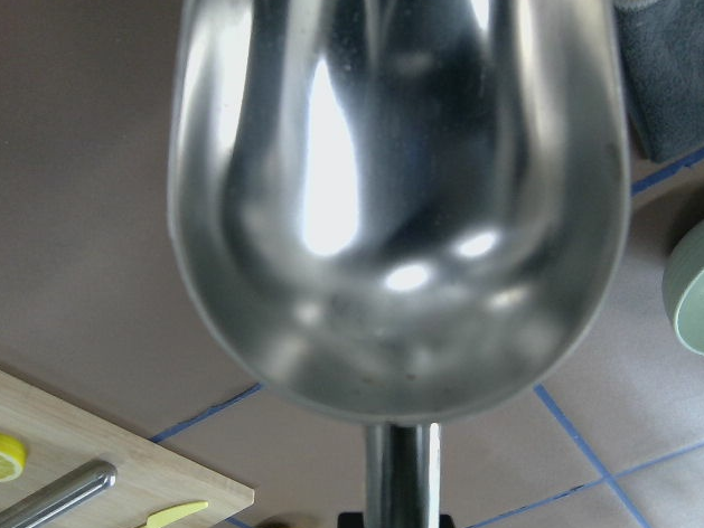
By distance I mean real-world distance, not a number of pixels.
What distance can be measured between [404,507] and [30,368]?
1.417 ft

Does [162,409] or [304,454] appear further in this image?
[304,454]

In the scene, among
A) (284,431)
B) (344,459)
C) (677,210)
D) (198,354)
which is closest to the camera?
(677,210)

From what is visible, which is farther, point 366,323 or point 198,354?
point 198,354

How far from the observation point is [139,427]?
497 mm

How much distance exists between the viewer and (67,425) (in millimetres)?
459

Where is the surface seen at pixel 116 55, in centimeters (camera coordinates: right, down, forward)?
(-12.8, -11.4, 28.2)

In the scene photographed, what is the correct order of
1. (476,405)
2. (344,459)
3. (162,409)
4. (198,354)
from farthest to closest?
(344,459) > (162,409) > (198,354) > (476,405)

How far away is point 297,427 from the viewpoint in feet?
1.683

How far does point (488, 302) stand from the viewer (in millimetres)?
141

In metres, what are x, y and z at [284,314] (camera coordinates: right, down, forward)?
(-0.017, 0.013, 0.134)

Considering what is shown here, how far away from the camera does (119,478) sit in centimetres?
51.7

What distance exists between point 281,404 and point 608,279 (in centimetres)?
37.7

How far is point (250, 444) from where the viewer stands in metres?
0.525

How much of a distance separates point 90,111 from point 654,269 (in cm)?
42.0

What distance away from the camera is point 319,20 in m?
0.153

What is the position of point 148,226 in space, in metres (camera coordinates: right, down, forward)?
(-0.139, -0.026, 0.353)

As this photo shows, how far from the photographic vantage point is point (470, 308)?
5.49 inches

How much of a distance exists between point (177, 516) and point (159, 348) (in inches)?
9.78

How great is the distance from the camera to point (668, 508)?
0.695 m

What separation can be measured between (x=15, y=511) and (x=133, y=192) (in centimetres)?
41.3

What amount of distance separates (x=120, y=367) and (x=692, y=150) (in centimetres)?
46.5

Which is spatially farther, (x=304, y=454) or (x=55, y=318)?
(x=304, y=454)
